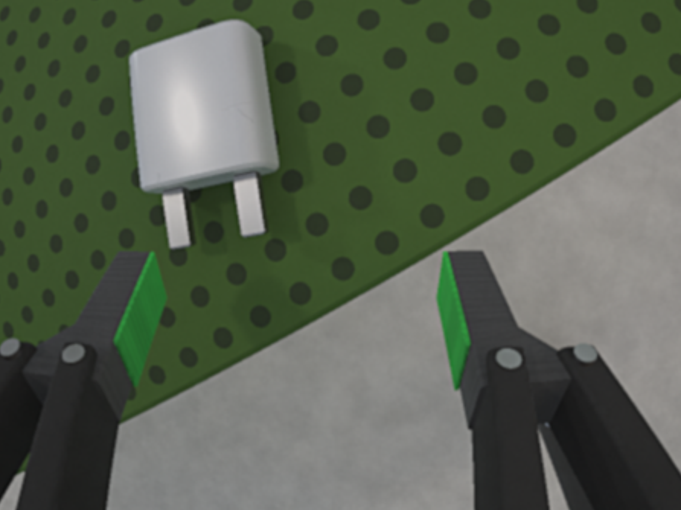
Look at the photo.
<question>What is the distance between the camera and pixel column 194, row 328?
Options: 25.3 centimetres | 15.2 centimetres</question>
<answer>15.2 centimetres</answer>
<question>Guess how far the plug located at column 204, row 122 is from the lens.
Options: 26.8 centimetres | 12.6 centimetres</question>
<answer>12.6 centimetres</answer>
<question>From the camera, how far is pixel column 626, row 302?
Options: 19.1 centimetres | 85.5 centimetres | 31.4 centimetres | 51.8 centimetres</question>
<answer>85.5 centimetres</answer>
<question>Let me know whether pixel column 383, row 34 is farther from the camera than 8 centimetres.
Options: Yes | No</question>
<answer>Yes</answer>
